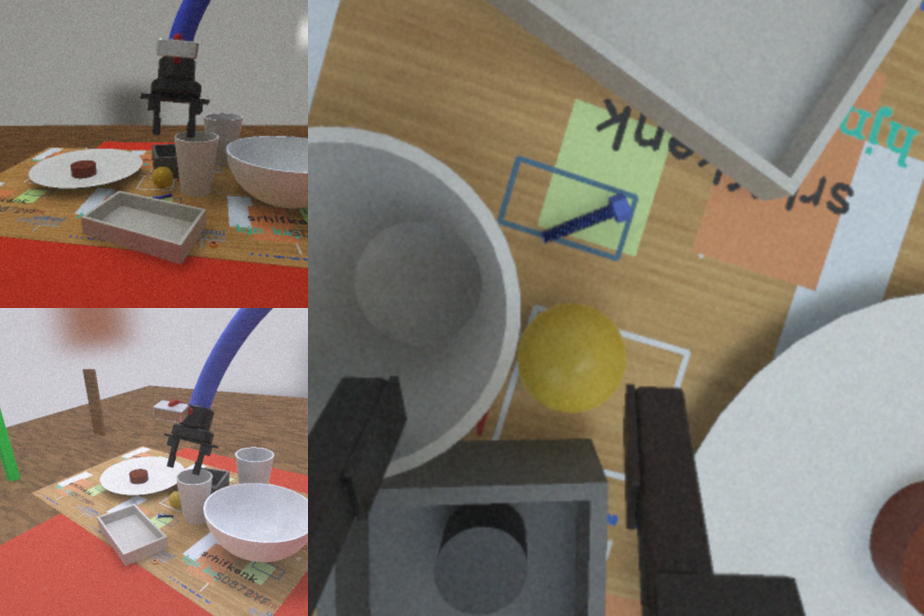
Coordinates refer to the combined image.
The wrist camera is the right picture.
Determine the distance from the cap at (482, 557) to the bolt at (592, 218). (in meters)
It comes to 0.130 m.
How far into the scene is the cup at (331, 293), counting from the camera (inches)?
About 7.6 in.
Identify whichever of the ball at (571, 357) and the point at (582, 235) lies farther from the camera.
I think the point at (582, 235).
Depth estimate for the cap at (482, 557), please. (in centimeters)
About 20.6 cm.
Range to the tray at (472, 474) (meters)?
I'd say 0.195 m.
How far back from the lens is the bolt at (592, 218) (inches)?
The depth is 8.7 in.
